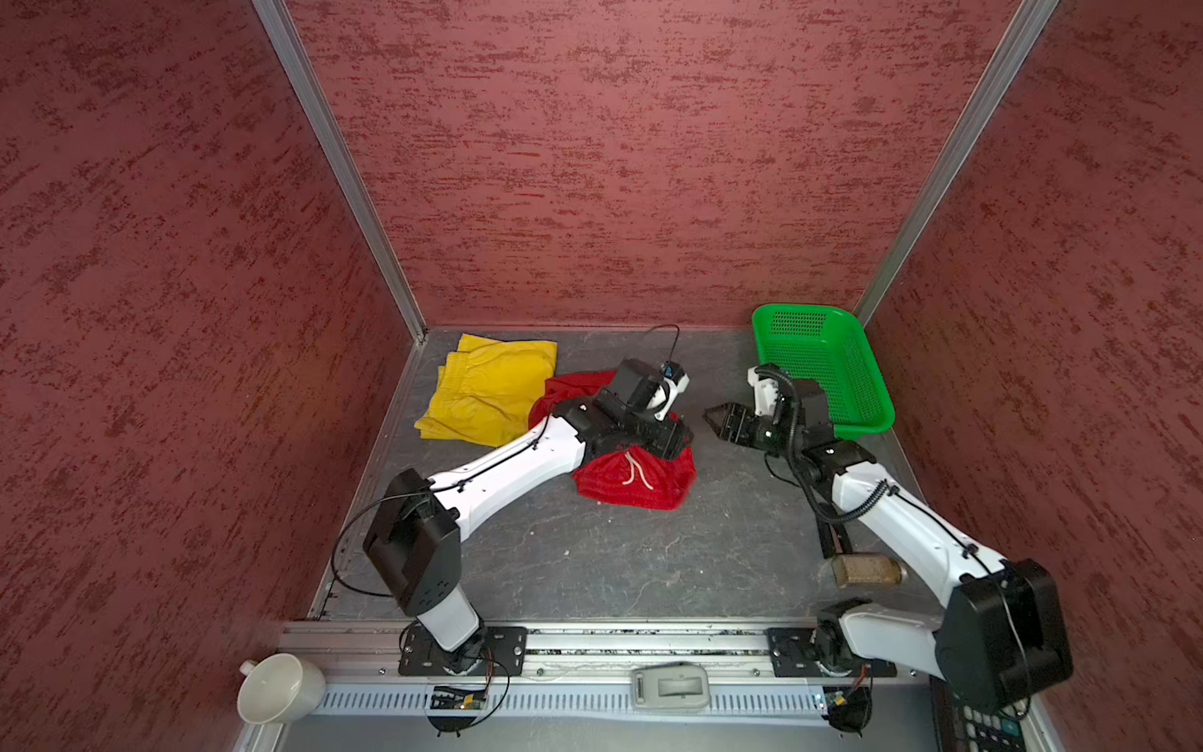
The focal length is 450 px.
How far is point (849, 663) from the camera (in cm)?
69.0
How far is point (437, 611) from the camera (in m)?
0.55
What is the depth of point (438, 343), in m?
1.21
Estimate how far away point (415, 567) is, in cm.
43.6
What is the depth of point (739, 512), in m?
0.92
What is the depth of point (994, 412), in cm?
81.2
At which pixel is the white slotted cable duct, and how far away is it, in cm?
(758, 696), 72.1 cm
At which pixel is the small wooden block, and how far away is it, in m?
(848, 569), 0.800 m
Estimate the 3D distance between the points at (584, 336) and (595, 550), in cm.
56.9
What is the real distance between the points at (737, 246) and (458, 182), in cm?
63.4
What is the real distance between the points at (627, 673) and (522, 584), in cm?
23.1
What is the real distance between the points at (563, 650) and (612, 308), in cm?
78.2
